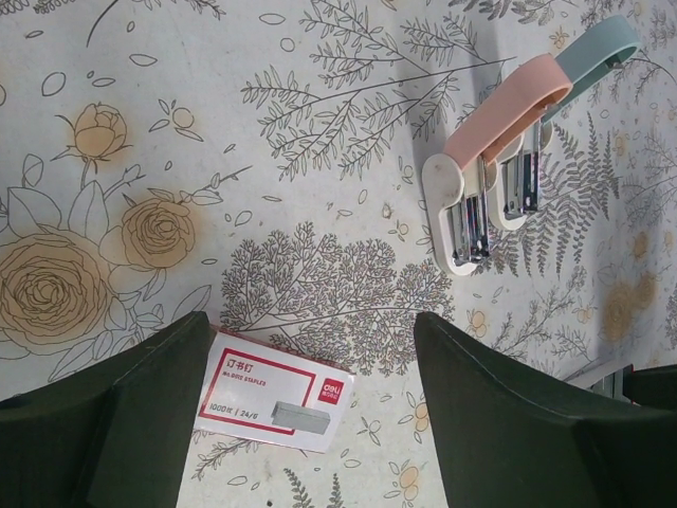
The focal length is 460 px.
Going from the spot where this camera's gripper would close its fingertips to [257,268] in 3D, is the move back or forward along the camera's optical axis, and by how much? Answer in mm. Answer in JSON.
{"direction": "forward", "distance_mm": 40}

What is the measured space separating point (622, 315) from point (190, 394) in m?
0.34

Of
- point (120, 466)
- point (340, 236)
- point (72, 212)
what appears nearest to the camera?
point (120, 466)

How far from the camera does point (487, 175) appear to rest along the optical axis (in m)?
0.23

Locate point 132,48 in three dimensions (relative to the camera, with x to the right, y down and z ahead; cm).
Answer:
(-7.2, -7.2, 15.7)

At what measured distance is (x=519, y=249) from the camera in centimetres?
27.9

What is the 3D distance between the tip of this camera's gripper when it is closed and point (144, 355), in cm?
6.1

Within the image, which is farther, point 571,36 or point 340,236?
point 571,36

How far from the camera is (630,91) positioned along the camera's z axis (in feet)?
1.09

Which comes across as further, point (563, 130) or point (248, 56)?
point (563, 130)

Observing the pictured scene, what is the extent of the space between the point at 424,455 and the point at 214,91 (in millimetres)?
212

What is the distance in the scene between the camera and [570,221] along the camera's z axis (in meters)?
0.30

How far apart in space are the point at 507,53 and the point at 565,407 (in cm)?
24.1

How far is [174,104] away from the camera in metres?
0.17

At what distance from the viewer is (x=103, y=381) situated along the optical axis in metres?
0.08

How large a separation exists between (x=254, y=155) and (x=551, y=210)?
20.1cm

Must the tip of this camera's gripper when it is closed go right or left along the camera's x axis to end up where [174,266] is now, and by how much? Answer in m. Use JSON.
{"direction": "left", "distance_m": 0.054}

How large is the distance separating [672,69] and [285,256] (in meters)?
0.35

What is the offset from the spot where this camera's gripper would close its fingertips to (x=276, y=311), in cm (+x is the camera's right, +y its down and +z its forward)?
(-1.9, 0.4, 4.6)

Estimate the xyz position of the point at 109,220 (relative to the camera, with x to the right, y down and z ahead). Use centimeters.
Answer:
(-8.1, -1.2, 15.7)

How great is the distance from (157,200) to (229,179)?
0.03m

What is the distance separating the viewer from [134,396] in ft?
0.28

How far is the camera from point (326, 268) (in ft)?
0.68

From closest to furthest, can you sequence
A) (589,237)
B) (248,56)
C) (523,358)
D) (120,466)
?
(120,466), (248,56), (523,358), (589,237)

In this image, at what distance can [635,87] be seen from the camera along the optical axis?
333 millimetres

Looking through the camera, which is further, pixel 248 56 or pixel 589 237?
pixel 589 237

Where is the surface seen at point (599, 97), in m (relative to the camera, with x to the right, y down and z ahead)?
(0.175, -0.105, 0.311)
